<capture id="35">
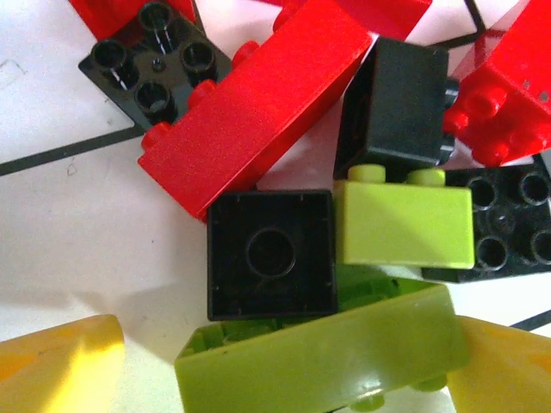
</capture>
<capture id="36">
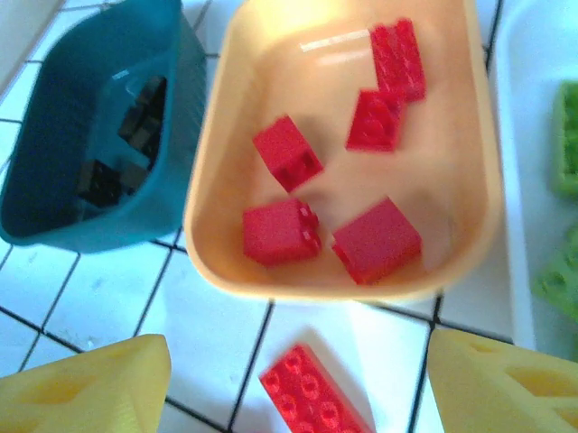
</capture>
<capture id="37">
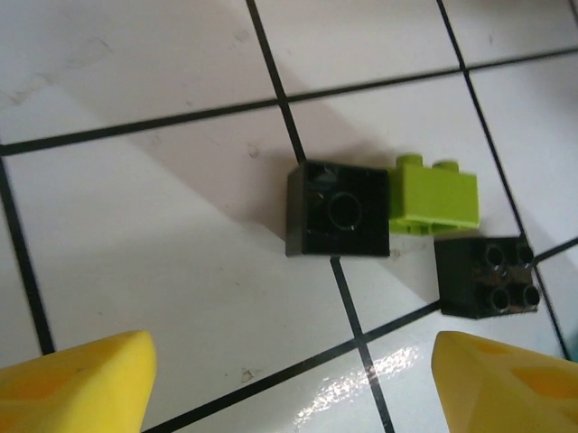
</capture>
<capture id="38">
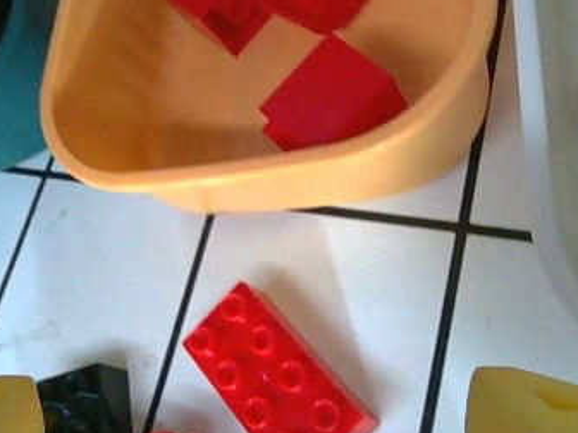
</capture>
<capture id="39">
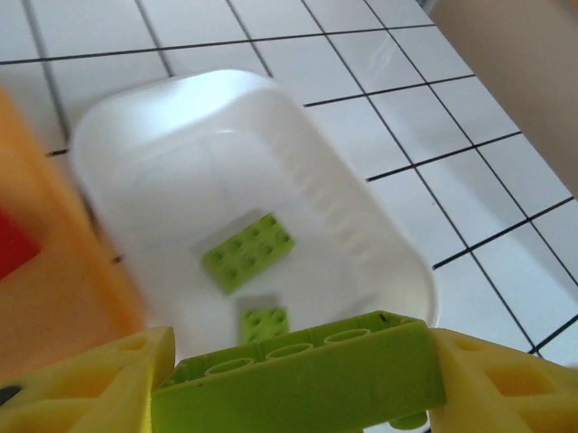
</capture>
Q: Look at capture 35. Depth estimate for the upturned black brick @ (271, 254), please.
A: The upturned black brick @ (271, 254) has a depth from the camera of 8.6 cm.
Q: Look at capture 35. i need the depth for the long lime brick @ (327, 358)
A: The photo places the long lime brick @ (327, 358) at a depth of 7.5 cm.
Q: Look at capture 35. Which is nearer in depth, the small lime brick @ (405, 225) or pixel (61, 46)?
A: Between the small lime brick @ (405, 225) and pixel (61, 46), the one closer to the camera is the small lime brick @ (405, 225).
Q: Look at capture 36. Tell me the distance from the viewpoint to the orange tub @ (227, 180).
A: Seen from the camera, the orange tub @ (227, 180) lies at a depth of 24.7 cm.
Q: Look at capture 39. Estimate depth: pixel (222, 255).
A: Relative to the camera, pixel (222, 255) sits at a depth of 24.7 cm.
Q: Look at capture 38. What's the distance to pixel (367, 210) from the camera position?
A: Pixel (367, 210) sits 25.2 cm from the camera.
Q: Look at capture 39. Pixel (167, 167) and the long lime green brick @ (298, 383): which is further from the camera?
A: Of the two, pixel (167, 167) and the long lime green brick @ (298, 383), the farther is pixel (167, 167).
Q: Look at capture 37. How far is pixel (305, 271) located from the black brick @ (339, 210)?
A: Measured in 3D, the distance from pixel (305, 271) to the black brick @ (339, 210) is 3.0 cm.
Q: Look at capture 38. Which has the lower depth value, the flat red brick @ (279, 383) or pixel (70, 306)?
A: Between pixel (70, 306) and the flat red brick @ (279, 383), the nearer to the camera turns out to be the flat red brick @ (279, 383).
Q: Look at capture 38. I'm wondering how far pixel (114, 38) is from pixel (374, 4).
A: The distance separating pixel (374, 4) and pixel (114, 38) is roughly 11.0 cm.
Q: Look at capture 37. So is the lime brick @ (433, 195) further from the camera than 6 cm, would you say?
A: Yes
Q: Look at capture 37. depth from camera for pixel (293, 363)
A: In camera coordinates, pixel (293, 363) has a depth of 12.9 cm.
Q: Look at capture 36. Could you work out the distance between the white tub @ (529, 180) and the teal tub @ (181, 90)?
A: The direct distance between the white tub @ (529, 180) and the teal tub @ (181, 90) works out to 24.3 cm.
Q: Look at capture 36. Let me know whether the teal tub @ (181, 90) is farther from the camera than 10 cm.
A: Yes
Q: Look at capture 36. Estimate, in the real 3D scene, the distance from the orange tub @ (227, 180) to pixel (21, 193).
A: Pixel (21, 193) lies at a distance from the orange tub @ (227, 180) of about 18.6 cm.
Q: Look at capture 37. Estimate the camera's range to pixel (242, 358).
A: Along the camera's viewing axis, pixel (242, 358) is 12.4 cm out.
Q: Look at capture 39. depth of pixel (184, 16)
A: The camera sees pixel (184, 16) at a depth of 37.9 cm.
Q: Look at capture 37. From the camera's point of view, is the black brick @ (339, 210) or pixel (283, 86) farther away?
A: Out of pixel (283, 86) and the black brick @ (339, 210), the one further from the camera is pixel (283, 86).
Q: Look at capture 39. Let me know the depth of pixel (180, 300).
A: The camera is separated from pixel (180, 300) by 24.6 cm.
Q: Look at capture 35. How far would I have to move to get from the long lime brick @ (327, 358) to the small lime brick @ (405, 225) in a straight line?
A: The segment joining the long lime brick @ (327, 358) and the small lime brick @ (405, 225) has a length of 3.5 cm.
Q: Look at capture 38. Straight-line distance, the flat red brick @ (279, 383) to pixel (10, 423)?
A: Pixel (10, 423) lies at a distance from the flat red brick @ (279, 383) of about 14.2 cm.
